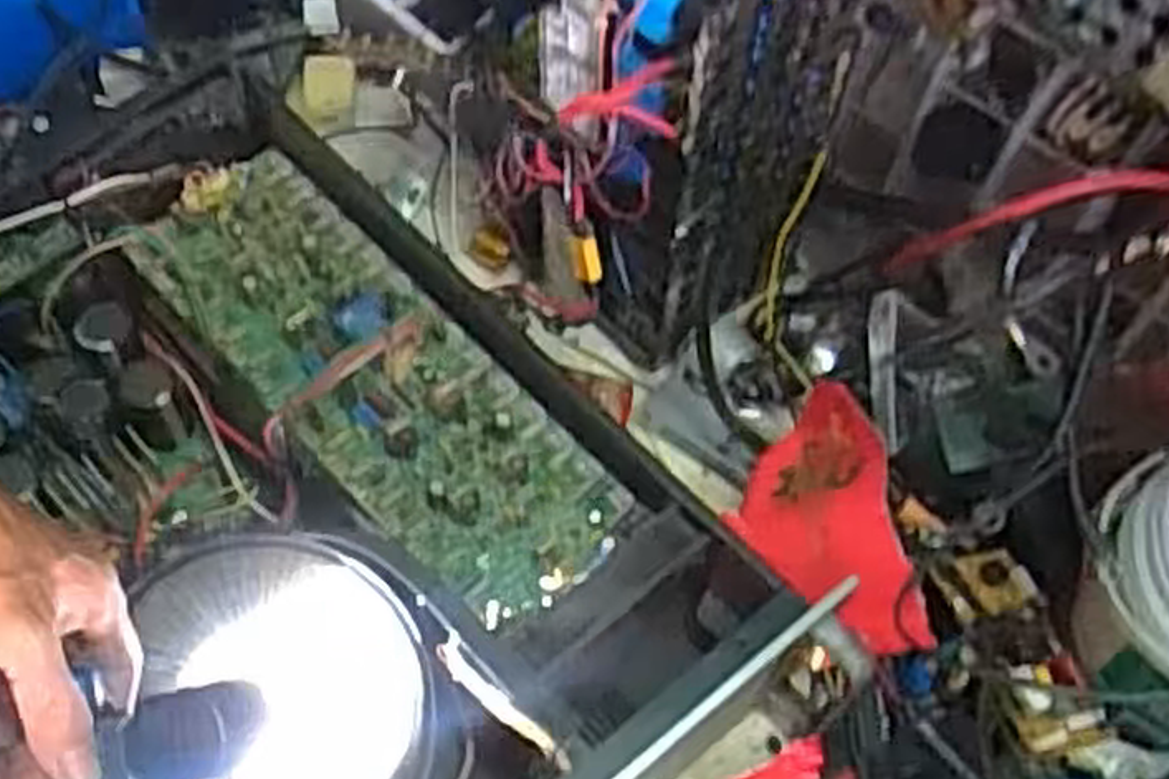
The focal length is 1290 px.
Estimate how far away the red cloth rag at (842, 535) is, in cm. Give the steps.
Endpoints: (754, 466), (934, 646)
Physical size ≈ 13.1 cm
Apparent size = √((934 - 754)² + (646 - 466)²) = 255 px
Depth = focal length · physical size / apparent size = 1290 · 13.1 / 255 = 66.3 cm
